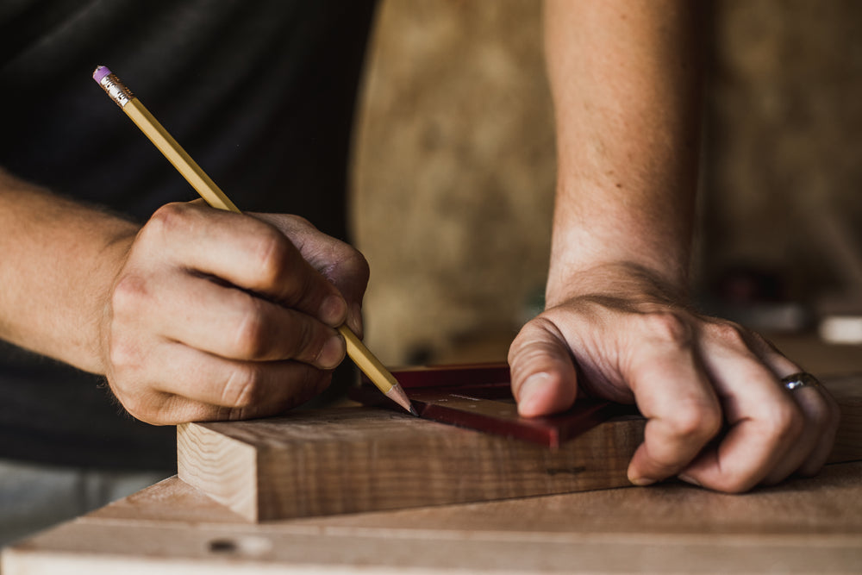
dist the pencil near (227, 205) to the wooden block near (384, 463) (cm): 12.7
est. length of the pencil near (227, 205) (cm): 18.4
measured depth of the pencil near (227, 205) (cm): 47.2
